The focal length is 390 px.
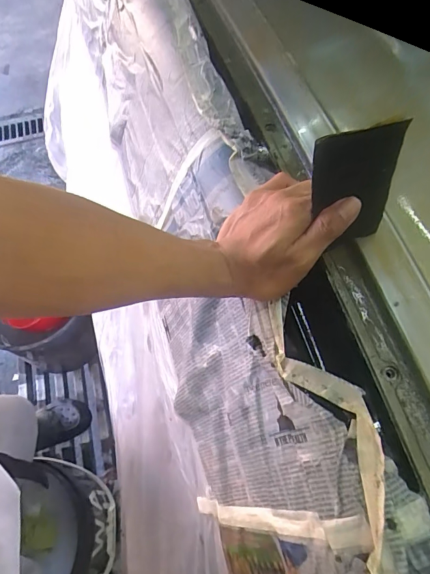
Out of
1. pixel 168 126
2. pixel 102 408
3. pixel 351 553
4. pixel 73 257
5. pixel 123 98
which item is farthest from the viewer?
pixel 102 408

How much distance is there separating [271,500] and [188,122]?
416 millimetres

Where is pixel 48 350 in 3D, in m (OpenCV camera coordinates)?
(-0.473, 0.182, 1.111)

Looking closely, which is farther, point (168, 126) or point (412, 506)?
point (168, 126)

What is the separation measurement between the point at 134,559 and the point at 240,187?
0.694 meters

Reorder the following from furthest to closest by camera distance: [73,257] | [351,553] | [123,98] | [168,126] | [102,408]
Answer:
[102,408] > [123,98] > [168,126] > [351,553] > [73,257]

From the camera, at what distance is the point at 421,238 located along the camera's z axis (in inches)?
13.80

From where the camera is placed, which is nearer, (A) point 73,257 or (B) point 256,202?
(A) point 73,257

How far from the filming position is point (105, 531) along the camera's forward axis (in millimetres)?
903

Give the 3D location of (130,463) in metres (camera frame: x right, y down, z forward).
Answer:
(-0.171, 0.357, 0.790)

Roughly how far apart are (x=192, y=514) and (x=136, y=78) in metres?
0.649

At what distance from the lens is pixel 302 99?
0.547 m

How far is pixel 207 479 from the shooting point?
459 mm

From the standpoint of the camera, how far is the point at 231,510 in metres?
0.397

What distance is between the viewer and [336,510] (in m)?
0.287

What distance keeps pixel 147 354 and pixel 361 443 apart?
40.2 cm

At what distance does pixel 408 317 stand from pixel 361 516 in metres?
0.156

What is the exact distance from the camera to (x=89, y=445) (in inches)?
44.88

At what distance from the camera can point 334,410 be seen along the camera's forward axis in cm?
30.0

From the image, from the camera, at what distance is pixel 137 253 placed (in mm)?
283

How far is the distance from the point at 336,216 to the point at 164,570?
622mm

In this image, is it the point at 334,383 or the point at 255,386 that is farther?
the point at 255,386

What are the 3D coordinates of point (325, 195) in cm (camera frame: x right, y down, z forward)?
(8.4, -6.9, 29.5)
